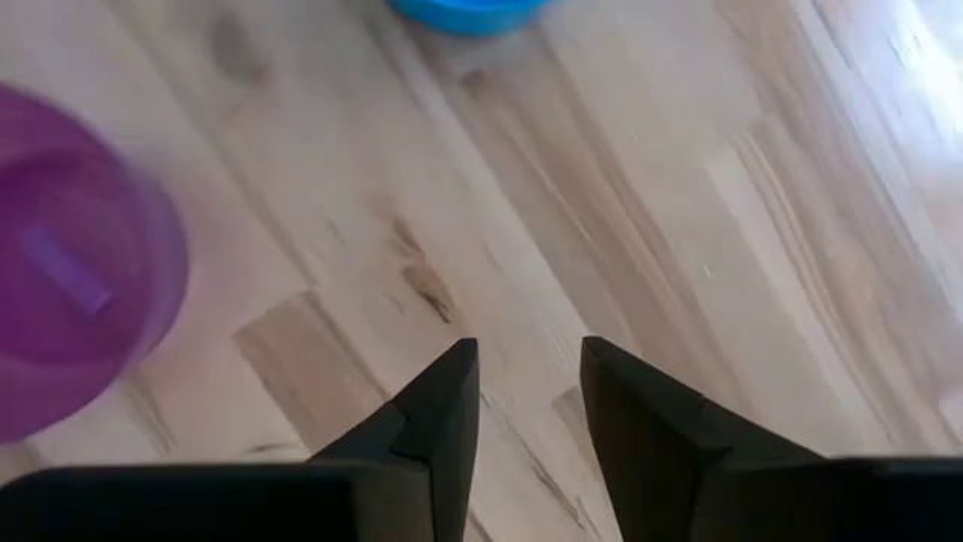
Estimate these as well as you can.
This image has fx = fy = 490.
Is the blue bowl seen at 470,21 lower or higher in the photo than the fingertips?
Higher
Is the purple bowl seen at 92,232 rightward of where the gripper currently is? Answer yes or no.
No
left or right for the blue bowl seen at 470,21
Left
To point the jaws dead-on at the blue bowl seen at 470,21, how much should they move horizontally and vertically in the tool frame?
19 millimetres to the left, then 80 millimetres up
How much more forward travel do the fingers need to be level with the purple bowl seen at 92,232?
96 millimetres
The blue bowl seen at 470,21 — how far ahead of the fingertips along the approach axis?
116 millimetres
